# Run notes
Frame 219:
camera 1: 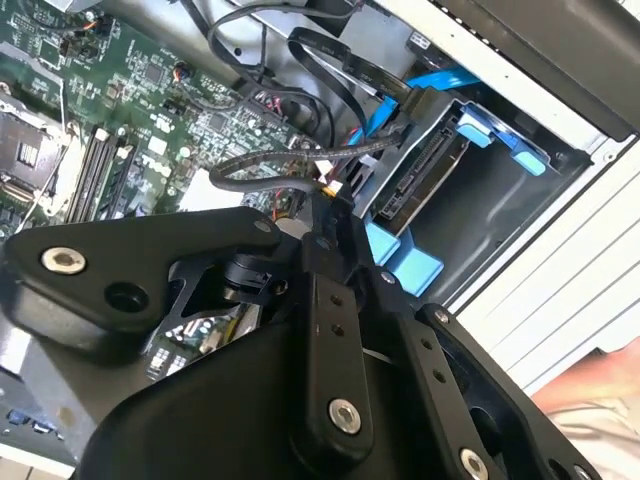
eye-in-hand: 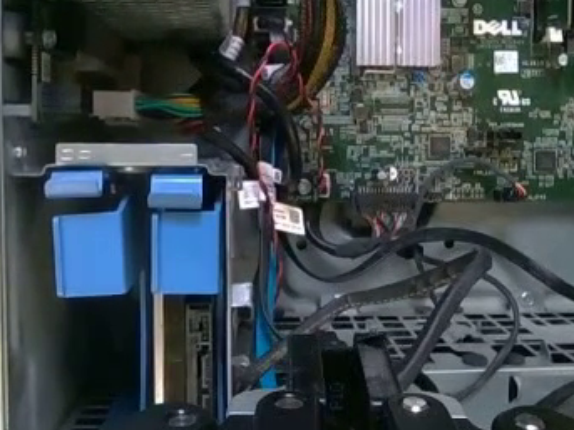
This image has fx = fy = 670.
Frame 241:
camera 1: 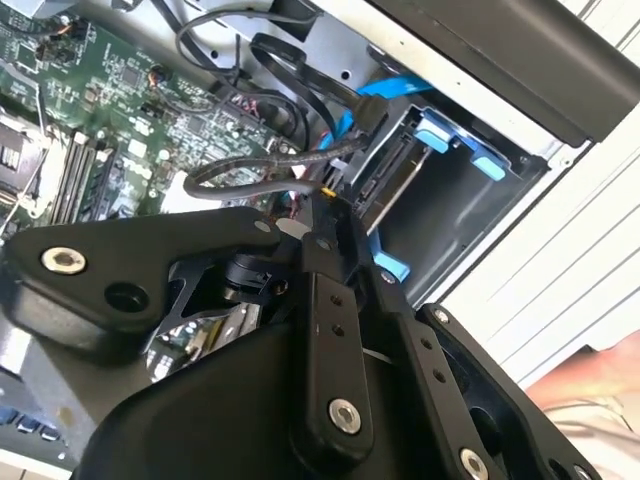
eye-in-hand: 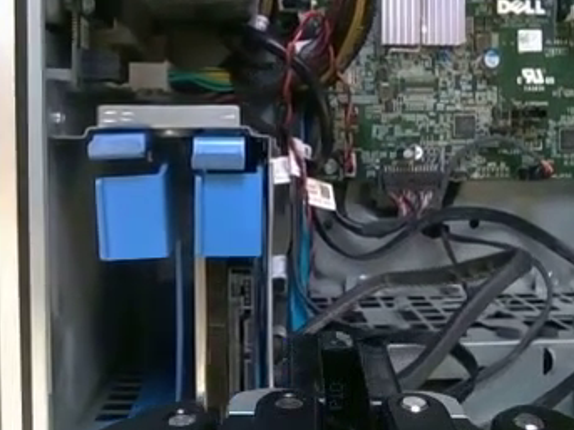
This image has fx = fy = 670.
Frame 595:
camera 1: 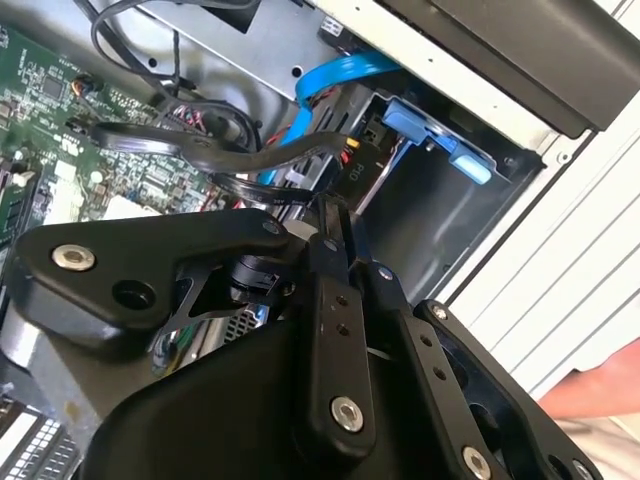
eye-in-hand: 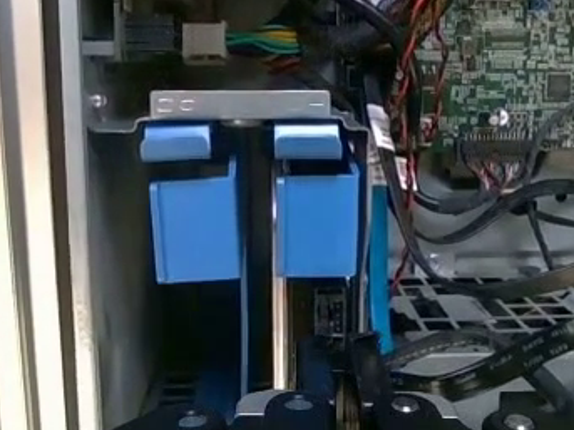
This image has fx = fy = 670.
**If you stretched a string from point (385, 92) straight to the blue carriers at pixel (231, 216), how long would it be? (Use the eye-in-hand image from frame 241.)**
Roughly 16.3 centimeters in a straight line.

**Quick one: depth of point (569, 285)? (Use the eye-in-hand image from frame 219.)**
The camera is 34.8 centimeters from point (569, 285).

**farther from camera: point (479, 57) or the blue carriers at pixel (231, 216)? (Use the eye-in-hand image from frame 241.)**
Point (479, 57) is the more distant one.

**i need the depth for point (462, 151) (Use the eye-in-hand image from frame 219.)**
Around 35.3 centimeters.

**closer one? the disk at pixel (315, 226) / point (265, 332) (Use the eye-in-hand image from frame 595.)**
Closer: the disk at pixel (315, 226)

